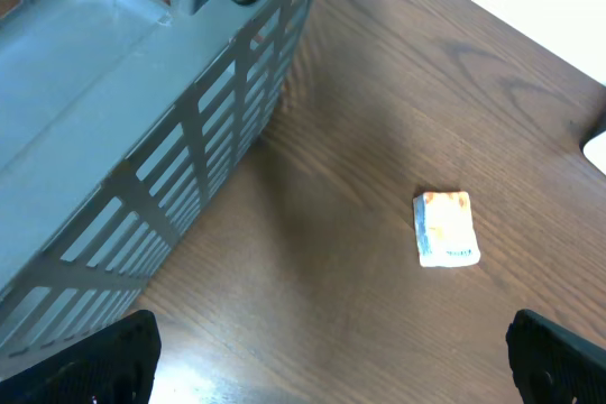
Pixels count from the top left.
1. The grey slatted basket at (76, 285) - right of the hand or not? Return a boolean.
False
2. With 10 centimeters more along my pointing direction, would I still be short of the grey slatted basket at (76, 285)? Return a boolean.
False
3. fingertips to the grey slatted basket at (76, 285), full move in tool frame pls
Left 11.3 centimeters, then down 3.2 centimeters, then forward 5.8 centimeters
